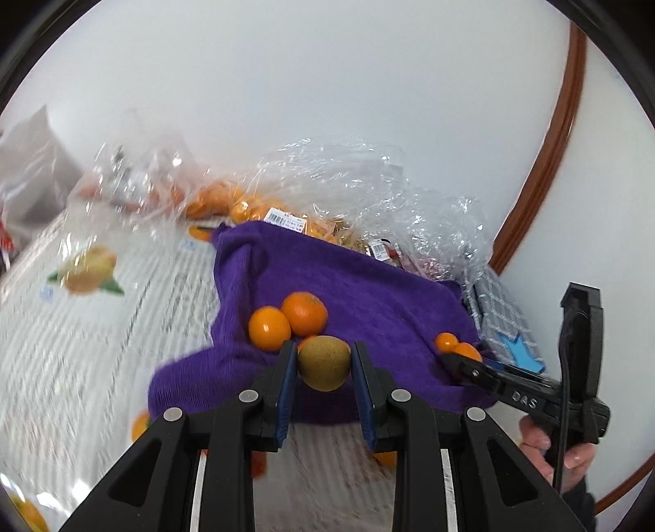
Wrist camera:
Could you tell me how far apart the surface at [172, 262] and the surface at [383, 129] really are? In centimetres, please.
41.9
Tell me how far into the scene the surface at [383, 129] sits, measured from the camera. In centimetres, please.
40.1
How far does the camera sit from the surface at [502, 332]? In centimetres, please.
39.3
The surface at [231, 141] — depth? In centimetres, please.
35.1
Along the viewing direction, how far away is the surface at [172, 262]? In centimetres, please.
22.4
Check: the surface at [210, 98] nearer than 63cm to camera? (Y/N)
Y
